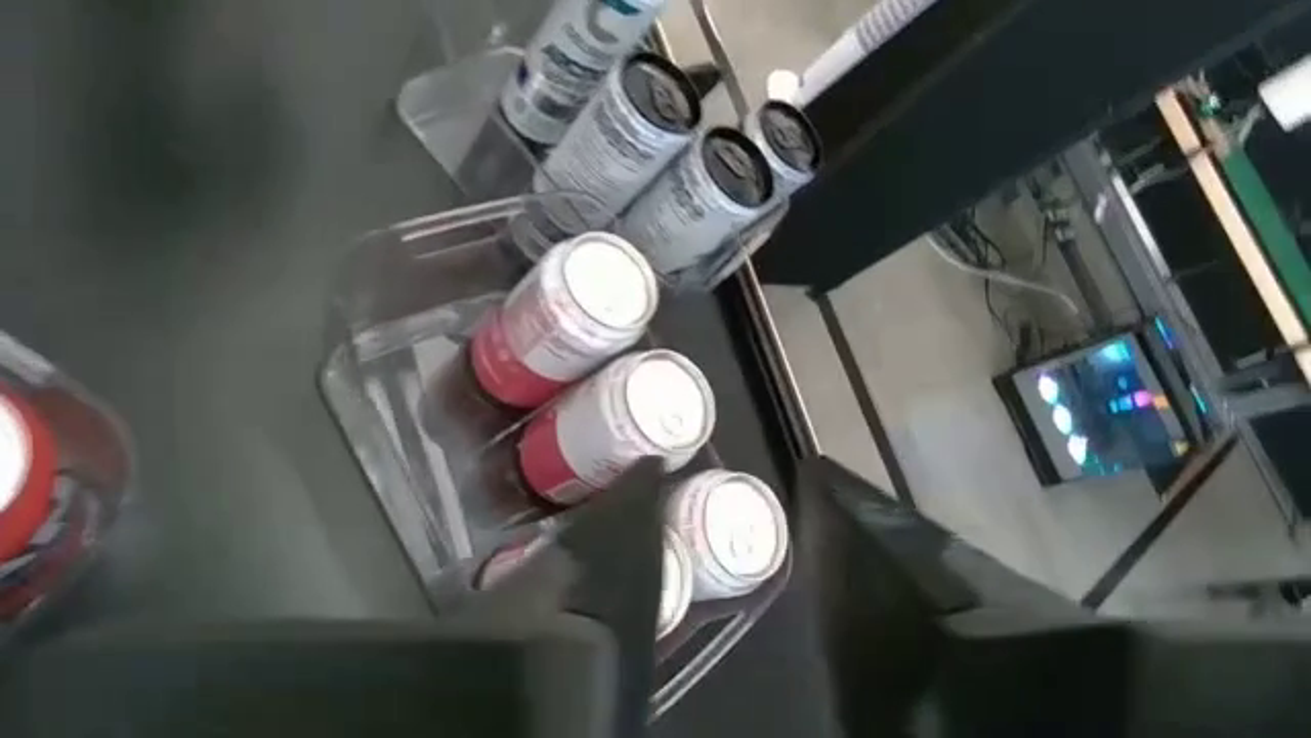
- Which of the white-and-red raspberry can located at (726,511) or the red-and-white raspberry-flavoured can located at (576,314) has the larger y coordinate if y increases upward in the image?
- The red-and-white raspberry-flavoured can
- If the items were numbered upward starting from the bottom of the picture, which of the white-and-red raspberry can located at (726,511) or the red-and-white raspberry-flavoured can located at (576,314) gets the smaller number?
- The white-and-red raspberry can
